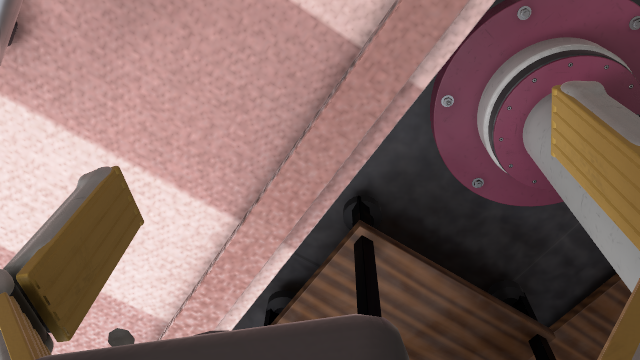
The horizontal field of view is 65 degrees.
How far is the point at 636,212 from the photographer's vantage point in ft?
0.389

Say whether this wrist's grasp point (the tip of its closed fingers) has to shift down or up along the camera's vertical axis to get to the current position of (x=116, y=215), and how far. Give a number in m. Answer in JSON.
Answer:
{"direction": "down", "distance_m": 0.019}

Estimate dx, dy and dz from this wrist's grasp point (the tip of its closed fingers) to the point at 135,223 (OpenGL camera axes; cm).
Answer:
(-6.9, -2.3, -0.6)

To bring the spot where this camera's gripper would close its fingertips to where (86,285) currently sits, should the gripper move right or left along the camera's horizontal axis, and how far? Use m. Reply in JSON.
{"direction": "left", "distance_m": 0.072}

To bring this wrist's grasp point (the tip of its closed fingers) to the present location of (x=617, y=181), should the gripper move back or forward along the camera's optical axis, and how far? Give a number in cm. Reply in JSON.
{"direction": "back", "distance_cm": 4.8}

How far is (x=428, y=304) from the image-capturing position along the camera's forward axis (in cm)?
111.3

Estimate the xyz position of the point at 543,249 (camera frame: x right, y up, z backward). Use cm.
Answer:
(56.8, -17.7, -128.5)

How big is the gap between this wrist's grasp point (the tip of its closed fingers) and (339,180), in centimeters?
15.2

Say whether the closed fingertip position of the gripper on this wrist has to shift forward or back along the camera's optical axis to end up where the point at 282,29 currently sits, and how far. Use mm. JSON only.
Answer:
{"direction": "forward", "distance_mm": 105}

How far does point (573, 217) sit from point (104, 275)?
128.0 cm

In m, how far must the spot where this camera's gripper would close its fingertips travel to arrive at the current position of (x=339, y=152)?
0.129

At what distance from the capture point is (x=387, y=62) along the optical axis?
27.3cm

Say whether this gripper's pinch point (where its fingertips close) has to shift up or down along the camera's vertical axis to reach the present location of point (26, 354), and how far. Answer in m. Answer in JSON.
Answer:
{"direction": "down", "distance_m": 0.042}

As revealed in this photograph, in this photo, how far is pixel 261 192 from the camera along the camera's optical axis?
325mm

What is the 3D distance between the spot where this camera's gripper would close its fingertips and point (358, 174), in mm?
1021

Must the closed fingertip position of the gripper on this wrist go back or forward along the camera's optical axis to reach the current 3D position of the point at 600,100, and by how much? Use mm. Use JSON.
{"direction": "back", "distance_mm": 32}

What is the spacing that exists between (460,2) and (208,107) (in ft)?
0.500

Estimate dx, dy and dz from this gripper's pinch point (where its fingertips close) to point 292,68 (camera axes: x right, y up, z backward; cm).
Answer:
(-1.9, 5.6, -11.6)

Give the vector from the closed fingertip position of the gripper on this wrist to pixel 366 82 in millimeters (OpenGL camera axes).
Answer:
(22, 46, -107)

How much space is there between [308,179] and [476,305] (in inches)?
36.10
